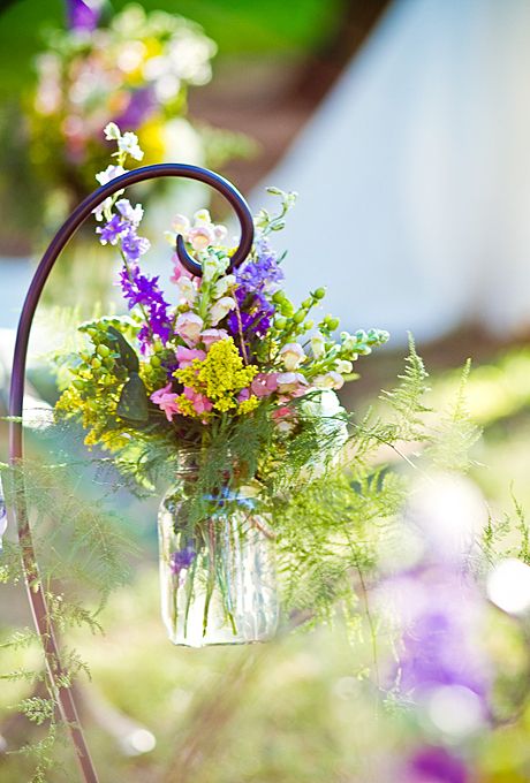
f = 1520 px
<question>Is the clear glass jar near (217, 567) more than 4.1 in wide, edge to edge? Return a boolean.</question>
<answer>False</answer>
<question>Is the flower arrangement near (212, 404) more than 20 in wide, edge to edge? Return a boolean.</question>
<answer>False</answer>
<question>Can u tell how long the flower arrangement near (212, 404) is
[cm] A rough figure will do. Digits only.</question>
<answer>38</answer>
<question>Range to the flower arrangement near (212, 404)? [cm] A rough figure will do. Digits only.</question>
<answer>110</answer>
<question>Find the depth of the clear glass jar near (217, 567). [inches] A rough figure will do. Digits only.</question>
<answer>44</answer>
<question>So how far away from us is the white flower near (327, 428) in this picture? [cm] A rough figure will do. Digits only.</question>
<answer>110</answer>
